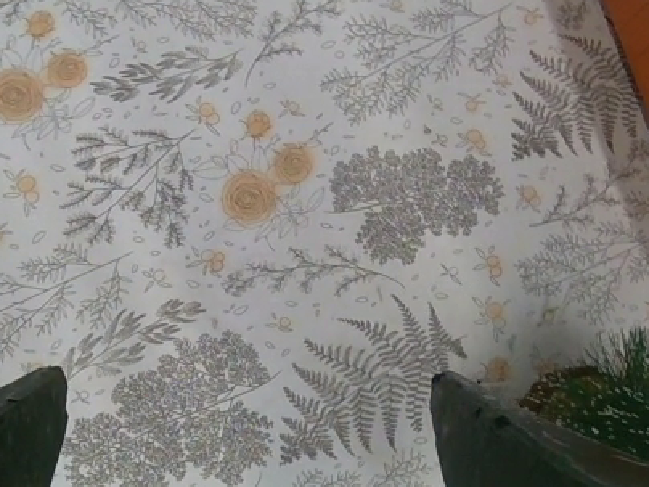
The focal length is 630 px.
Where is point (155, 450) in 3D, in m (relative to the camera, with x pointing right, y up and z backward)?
(-0.116, -0.142, -0.410)

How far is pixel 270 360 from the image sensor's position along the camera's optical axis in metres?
0.437

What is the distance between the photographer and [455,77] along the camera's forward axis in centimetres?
50.4

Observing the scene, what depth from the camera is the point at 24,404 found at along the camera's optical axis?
0.113m

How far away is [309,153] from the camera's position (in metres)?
0.470

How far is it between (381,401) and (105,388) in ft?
0.640

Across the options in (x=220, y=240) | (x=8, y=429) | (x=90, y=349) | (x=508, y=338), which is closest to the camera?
(x=8, y=429)

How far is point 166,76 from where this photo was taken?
1.505 ft

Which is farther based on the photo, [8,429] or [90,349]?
[90,349]

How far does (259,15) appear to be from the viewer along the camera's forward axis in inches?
18.96

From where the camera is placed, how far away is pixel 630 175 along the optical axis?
1.705ft

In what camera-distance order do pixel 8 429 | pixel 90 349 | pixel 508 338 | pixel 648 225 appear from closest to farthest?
1. pixel 8 429
2. pixel 90 349
3. pixel 508 338
4. pixel 648 225

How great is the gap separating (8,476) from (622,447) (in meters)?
0.277

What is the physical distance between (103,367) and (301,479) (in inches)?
6.24

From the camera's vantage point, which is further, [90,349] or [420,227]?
[420,227]

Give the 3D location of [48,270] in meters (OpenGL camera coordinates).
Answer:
(-0.191, -0.018, -0.417)

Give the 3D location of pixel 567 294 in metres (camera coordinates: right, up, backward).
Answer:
(0.181, -0.040, -0.491)

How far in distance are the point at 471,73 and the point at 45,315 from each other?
36.5 centimetres

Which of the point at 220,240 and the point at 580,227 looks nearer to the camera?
the point at 220,240

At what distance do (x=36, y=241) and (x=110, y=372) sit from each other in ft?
0.344

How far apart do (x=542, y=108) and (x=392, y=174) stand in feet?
0.435

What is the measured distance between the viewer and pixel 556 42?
52.7 centimetres

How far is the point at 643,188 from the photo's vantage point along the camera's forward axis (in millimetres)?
520
